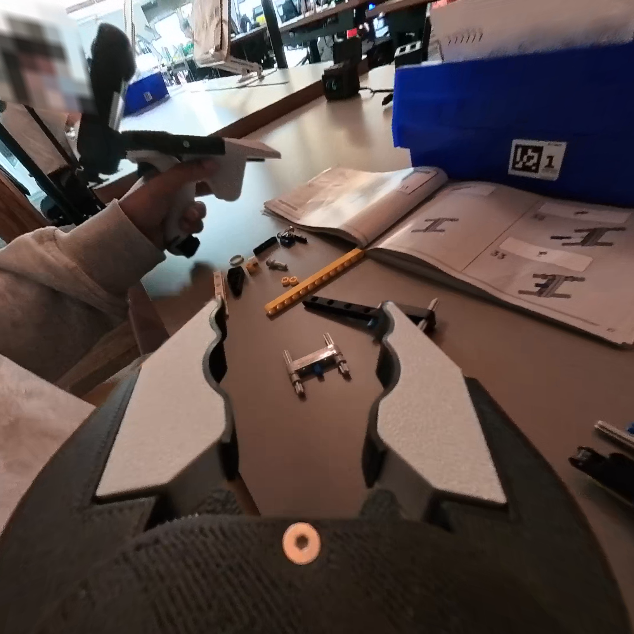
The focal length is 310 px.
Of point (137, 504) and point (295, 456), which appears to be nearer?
point (137, 504)

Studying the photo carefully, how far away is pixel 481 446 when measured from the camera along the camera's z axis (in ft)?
0.23

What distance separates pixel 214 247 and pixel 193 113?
0.86m

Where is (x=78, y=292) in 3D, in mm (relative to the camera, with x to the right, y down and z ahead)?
(-236, -23, 299)

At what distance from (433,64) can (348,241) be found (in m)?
0.16

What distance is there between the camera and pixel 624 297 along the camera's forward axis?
192 mm

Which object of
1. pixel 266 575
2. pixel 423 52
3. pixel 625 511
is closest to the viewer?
pixel 266 575

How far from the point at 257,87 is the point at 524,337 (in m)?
1.12

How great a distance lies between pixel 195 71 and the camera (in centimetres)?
436.4

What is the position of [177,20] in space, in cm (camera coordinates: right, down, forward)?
(-195.9, -410.5, 442.4)

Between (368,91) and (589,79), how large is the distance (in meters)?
0.59

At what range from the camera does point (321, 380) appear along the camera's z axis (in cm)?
20.6

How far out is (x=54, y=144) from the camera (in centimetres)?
124.0

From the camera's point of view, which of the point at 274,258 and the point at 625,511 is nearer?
the point at 625,511

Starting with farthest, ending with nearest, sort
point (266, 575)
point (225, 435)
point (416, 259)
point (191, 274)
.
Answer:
point (191, 274) → point (416, 259) → point (225, 435) → point (266, 575)

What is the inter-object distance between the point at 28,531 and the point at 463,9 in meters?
0.36

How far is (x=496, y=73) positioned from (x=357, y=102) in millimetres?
488

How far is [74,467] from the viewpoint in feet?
0.20

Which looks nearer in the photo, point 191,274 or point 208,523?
point 208,523

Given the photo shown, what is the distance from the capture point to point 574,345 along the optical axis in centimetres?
18.2

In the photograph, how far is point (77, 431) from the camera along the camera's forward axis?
6.9cm

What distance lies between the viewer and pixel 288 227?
0.37 metres

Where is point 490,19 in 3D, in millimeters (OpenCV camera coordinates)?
(123, -211, 237)
